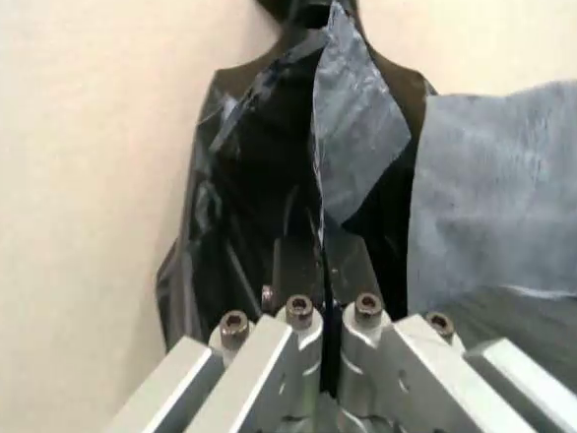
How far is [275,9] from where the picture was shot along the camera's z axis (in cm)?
24.5

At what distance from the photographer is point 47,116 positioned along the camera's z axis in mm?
192

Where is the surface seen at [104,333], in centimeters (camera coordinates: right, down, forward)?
(-13.2, 6.3, 22.6)

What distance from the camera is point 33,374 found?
0.21 metres

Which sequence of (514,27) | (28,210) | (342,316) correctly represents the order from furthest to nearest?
1. (514,27)
2. (28,210)
3. (342,316)

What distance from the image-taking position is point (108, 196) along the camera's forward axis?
0.698ft

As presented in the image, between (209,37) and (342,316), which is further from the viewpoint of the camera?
(209,37)

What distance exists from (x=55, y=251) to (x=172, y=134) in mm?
95

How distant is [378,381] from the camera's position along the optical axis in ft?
0.28

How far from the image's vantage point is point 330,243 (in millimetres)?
118

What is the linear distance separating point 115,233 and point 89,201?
23 mm

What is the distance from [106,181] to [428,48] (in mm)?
292

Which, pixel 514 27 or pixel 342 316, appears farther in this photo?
pixel 514 27

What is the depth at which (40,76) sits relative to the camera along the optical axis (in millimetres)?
187

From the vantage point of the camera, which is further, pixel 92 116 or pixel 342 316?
pixel 92 116

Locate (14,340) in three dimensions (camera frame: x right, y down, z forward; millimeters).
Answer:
(-179, 61, 203)

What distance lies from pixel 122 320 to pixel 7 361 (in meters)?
0.07

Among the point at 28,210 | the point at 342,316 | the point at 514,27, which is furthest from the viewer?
the point at 514,27

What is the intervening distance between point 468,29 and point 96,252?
367 millimetres

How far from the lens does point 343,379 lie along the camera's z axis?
95 millimetres

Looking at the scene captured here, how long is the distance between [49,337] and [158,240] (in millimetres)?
85

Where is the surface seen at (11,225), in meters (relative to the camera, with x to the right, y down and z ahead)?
(-0.171, 0.004, 0.193)

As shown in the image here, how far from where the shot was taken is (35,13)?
0.18 meters
